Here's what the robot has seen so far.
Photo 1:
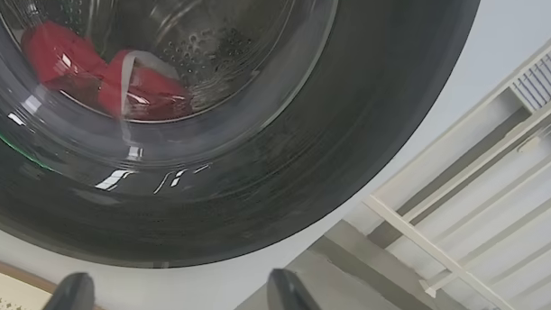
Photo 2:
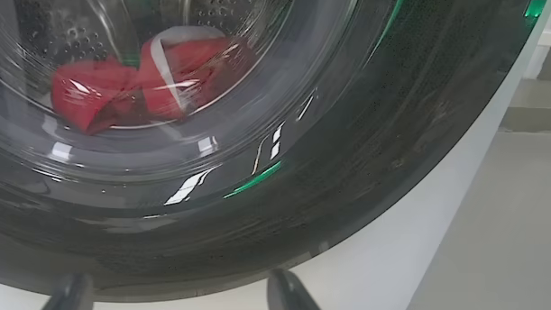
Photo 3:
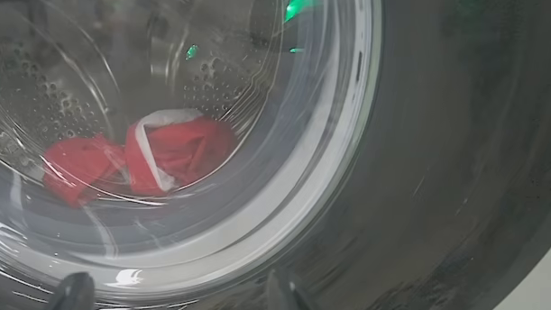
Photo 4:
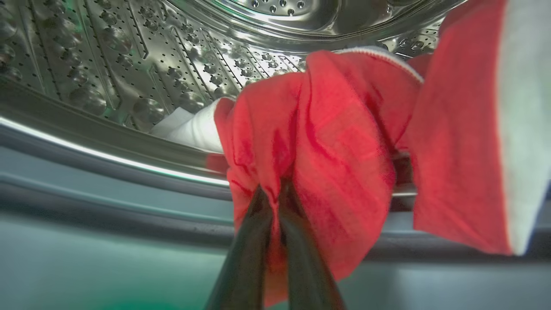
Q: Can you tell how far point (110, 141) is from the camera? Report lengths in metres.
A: 0.11 m.
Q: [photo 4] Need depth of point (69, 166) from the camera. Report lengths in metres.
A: 0.10 m.
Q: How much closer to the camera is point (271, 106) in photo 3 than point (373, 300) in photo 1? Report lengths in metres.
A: 1.29 m.
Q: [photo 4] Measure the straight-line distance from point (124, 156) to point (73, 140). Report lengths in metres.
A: 0.02 m.
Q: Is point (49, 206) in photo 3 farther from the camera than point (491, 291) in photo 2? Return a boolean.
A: False
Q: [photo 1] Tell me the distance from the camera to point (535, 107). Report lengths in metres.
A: 1.63 m.
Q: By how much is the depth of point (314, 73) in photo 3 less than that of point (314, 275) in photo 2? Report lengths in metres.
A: 0.09 m.
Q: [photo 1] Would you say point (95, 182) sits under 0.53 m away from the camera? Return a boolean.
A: True
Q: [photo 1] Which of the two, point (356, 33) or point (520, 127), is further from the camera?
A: Point (520, 127).
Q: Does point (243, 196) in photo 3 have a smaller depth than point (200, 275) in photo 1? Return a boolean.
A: True
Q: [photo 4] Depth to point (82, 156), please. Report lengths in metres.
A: 0.10 m.
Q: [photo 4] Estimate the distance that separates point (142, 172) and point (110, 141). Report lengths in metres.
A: 0.02 m.
